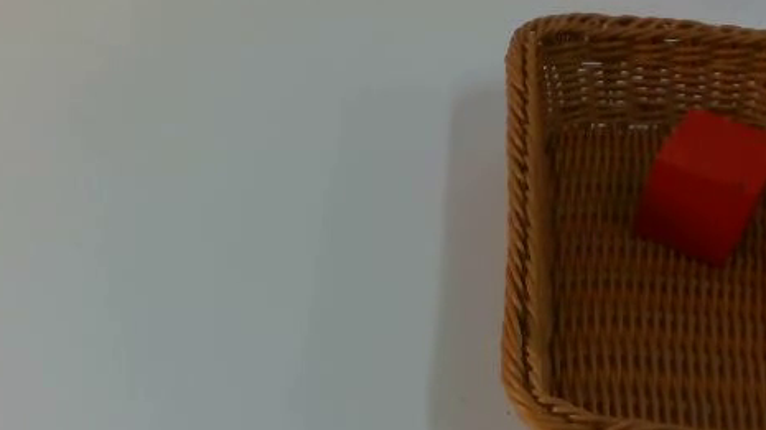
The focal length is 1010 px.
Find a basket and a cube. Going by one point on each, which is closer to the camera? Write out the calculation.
Basket: at (514, 318), depth ≈ 42.5 cm
Cube: at (710, 186), depth ≈ 47.4 cm
Comparison: 42.5 < 47.4
Closer: basket
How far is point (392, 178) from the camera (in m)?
0.580
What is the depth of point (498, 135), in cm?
60.1
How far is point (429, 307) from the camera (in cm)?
51.6
